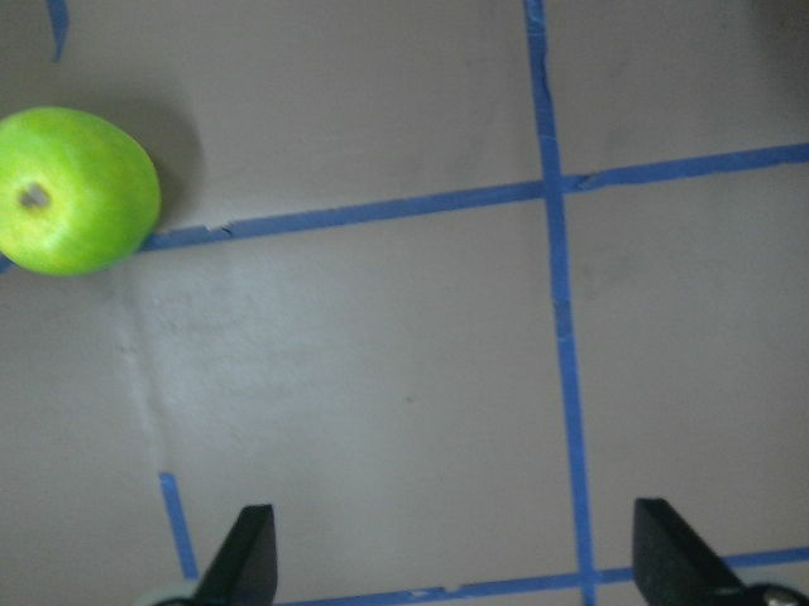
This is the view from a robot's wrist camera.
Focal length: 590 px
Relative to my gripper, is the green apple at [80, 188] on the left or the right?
left
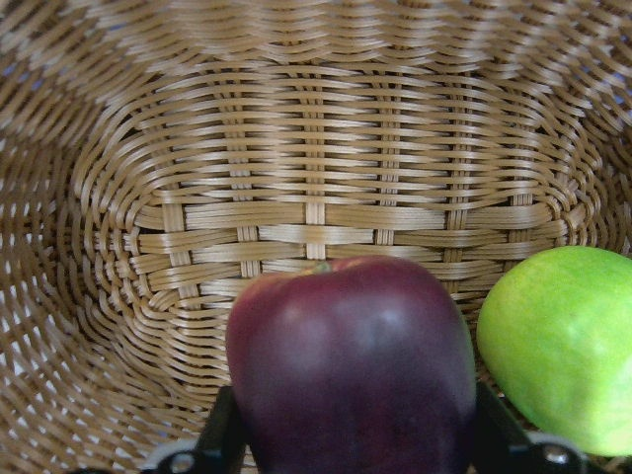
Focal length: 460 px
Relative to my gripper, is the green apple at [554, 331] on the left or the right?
right
